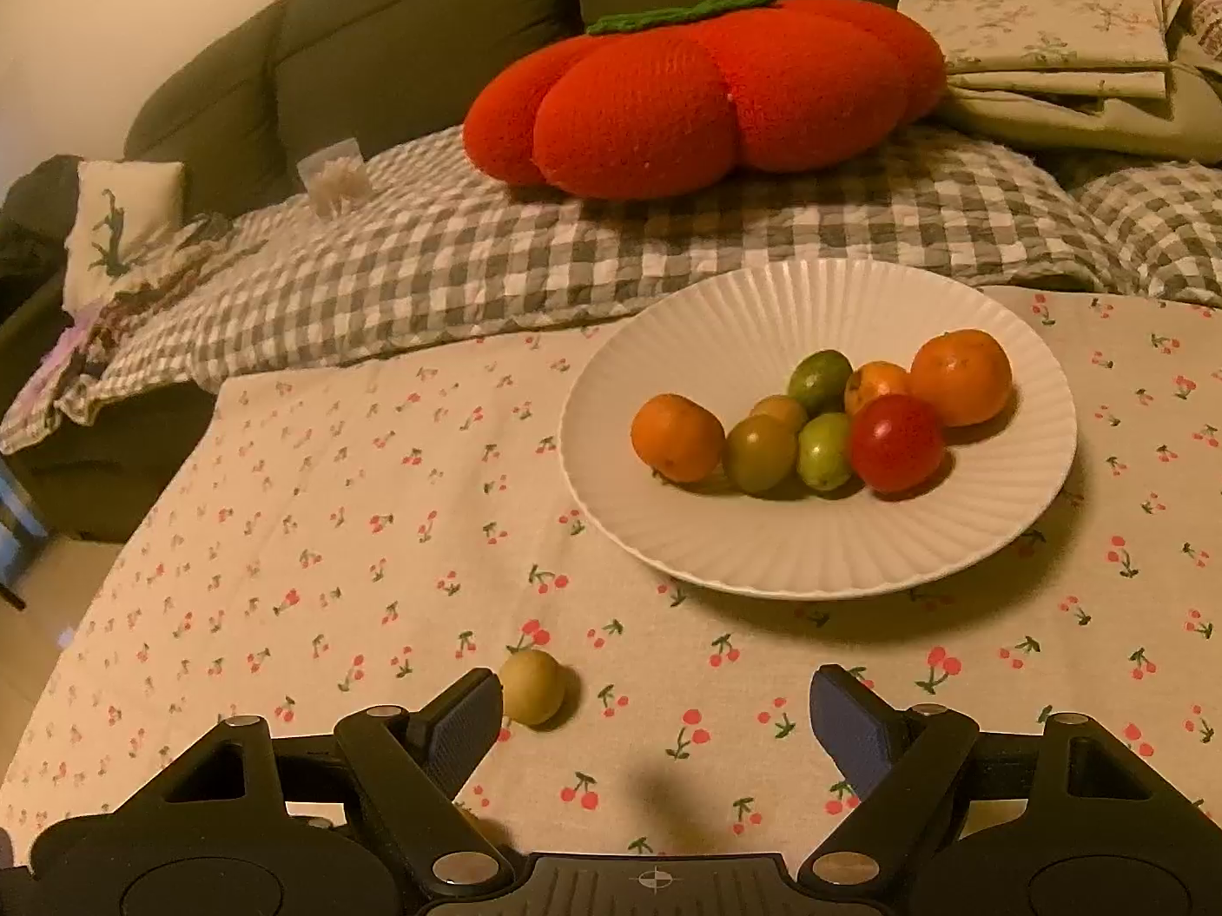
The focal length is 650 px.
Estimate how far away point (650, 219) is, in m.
0.374
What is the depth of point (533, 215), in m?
0.397
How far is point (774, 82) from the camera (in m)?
0.297
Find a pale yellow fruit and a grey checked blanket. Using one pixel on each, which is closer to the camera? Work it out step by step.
Pale yellow fruit: at (531, 688), depth ~ 21.3 cm
Grey checked blanket: at (484, 262), depth ~ 39.6 cm
Comparison: 21.3 < 39.6
Answer: pale yellow fruit
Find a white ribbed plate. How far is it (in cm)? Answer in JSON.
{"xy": [701, 332], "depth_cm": 30.8}
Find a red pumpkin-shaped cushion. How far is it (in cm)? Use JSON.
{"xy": [701, 97], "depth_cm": 30.4}
